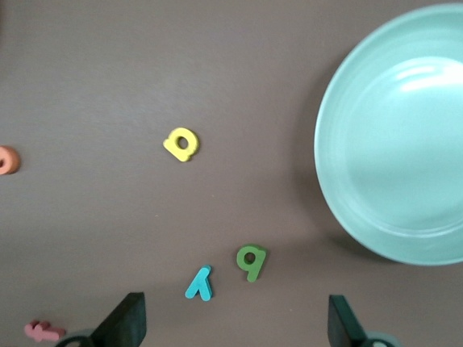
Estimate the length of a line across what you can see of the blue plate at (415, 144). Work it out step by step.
Real size ≈ 19.5 cm
Edges: (415, 11), (415, 263)
Size in the image = 263 − 11 = 252 px
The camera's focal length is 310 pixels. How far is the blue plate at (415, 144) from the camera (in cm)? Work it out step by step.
Depth = focal length × real size ÷ size in the image = 310 × 19.5 ÷ 252 = 24.0 cm
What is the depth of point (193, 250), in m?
0.29
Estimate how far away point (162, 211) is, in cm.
28.2
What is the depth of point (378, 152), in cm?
26.5
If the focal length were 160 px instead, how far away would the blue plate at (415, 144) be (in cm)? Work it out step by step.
Depth = focal length × real size ÷ size in the image = 160 × 19.5 ÷ 252 = 12.4 cm
